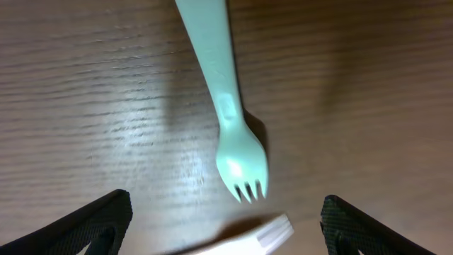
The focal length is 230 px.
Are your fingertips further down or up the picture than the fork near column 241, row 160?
The fingertips are further down in the picture.
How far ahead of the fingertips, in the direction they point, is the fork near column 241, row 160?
Looks like 2.8 cm.
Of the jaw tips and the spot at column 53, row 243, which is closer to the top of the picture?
The jaw tips are nearer the top of the picture than the spot at column 53, row 243.
